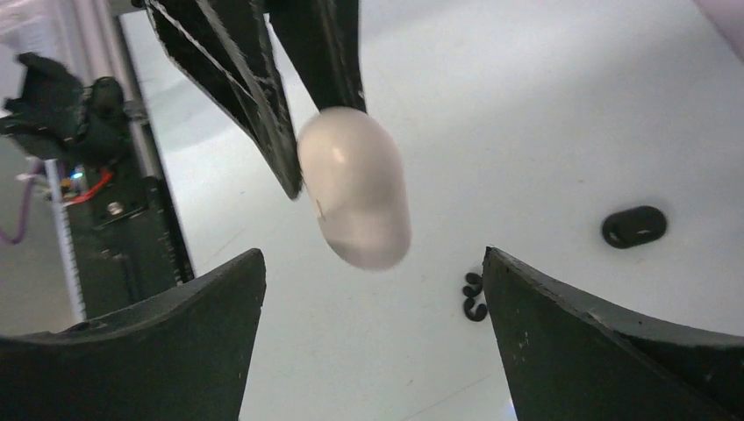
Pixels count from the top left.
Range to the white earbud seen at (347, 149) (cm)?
11.8 centimeters
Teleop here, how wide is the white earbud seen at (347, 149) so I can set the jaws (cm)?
3.3 centimeters
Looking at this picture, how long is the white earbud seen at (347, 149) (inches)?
2.3 inches
